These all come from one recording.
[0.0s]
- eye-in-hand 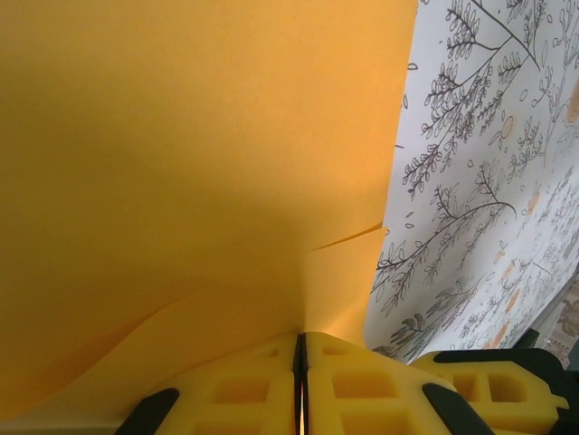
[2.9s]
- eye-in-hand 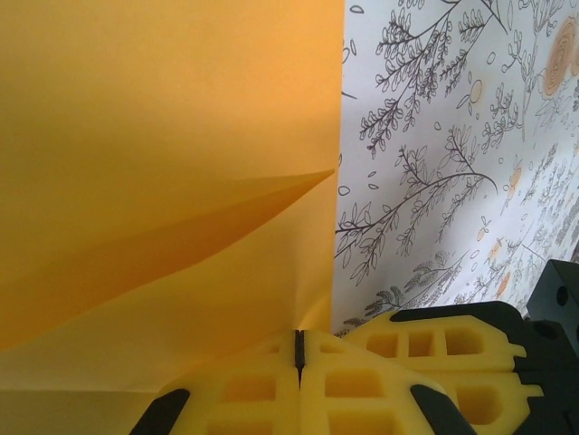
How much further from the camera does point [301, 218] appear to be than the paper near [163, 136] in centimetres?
Around 2.9 cm deeper.
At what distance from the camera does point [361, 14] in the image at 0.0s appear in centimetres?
It's 6.7 cm away.
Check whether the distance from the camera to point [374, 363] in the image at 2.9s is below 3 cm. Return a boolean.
False
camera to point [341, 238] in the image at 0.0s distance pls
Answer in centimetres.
The depth is 9.0 cm.
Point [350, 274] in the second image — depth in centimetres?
That's 11.8 cm.
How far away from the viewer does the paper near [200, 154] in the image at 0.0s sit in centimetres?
Around 5.6 cm.
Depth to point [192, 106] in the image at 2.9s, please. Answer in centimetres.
Around 6.2 cm.
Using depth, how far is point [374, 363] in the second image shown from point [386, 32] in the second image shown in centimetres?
Close to 8.0 cm.
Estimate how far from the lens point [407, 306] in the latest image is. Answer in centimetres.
Close to 15.9 cm.
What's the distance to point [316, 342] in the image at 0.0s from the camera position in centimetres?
Approximately 8.2 cm.
